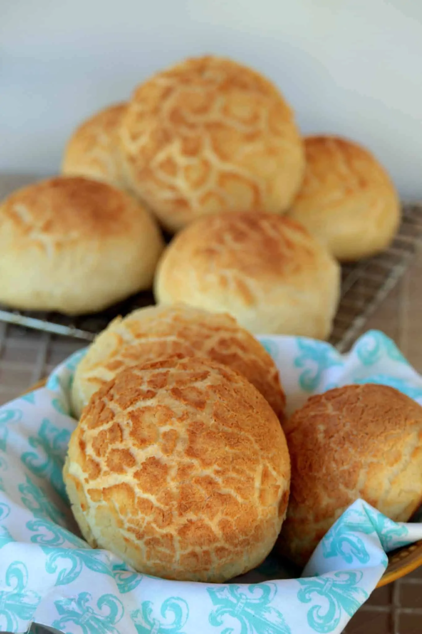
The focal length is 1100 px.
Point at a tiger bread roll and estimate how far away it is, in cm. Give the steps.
Location: (179, 470)
Edge pixels: (95, 393), (268, 551)
Span in pixels = √((268 - 95)² + (551 - 393)²) = 234 px
True span ≈ 10.5 cm
Depth = focal length · true span / span in pixels = 1100 · 10.5 / 234 = 49.4 cm
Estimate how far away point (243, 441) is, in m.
0.495
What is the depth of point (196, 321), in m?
0.596
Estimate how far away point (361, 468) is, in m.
0.519
